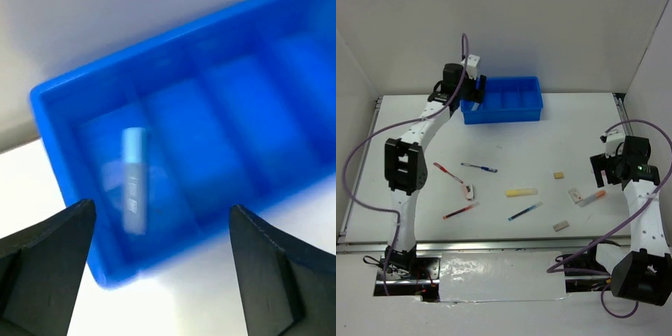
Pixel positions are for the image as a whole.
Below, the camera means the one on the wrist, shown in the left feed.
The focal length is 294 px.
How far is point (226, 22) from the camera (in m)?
0.310
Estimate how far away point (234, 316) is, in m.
0.303
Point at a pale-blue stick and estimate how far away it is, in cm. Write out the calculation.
Position in the image: (133, 178)
Edge pixels: (134, 126), (135, 233)
Span in the image = sqrt((135 - 134)^2 + (233 - 126)^2) = 107 px
Real span: about 12.3 cm
Depth = focal length * real span / span in the image = 294 * 12.3 / 107 = 33.8 cm
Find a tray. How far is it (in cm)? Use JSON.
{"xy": [150, 54], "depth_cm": 30.0}
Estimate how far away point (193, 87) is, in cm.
37.0
